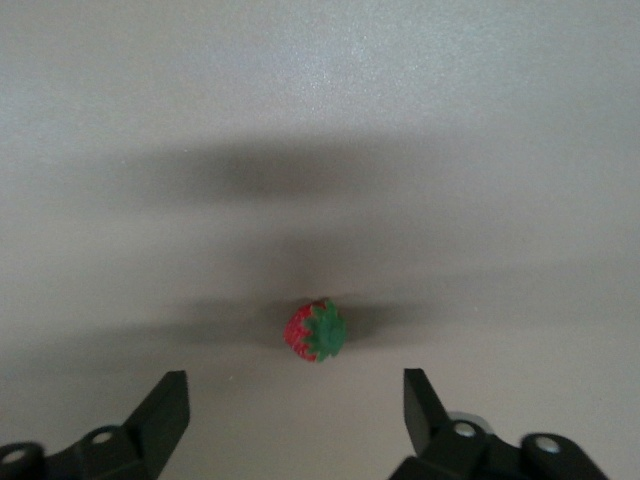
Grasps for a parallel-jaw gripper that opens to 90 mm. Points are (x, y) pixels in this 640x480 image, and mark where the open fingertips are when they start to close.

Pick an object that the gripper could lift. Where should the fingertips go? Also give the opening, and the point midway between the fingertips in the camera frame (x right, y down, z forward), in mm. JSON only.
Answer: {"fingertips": [[267, 322], [365, 331]], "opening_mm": 56, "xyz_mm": [-3, 49, 221]}

